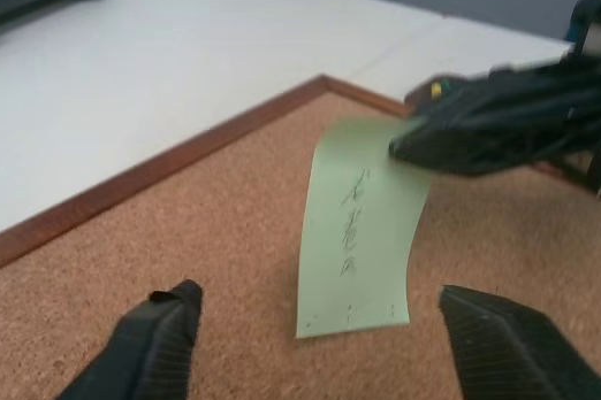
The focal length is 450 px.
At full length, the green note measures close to 7.5cm.
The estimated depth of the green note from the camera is 14.9cm.
